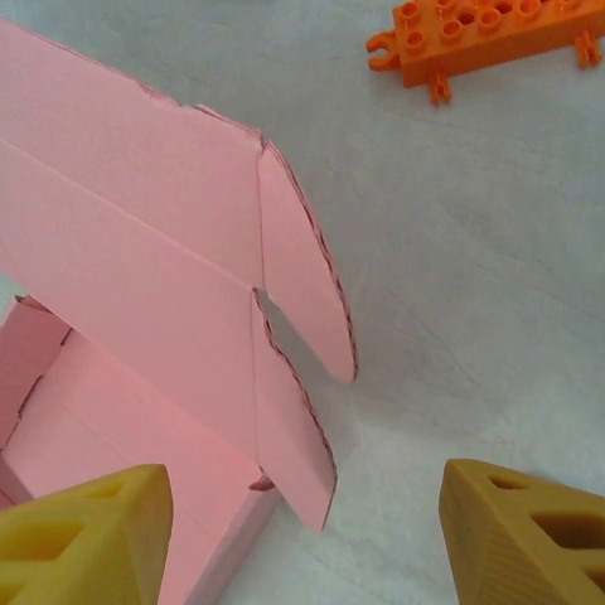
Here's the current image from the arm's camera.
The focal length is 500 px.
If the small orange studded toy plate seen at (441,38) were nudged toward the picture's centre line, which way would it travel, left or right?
Left

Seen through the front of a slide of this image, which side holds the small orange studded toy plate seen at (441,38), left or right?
Right

